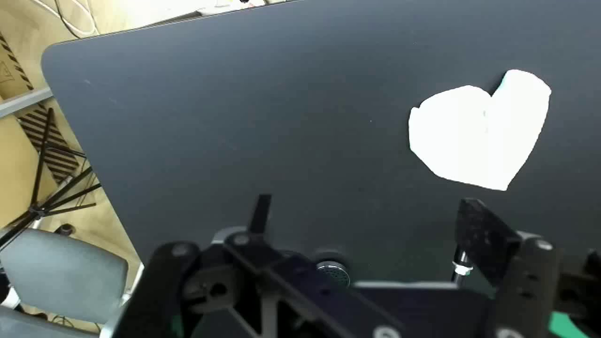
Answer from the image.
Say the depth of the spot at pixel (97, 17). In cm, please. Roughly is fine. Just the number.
153
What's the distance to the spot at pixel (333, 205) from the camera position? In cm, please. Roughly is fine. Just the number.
72
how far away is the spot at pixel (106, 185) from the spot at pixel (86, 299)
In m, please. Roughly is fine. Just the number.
0.92
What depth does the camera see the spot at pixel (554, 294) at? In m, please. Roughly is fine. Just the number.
0.09
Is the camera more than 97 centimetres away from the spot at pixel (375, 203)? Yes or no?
No.
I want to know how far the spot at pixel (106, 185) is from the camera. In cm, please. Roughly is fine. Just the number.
74
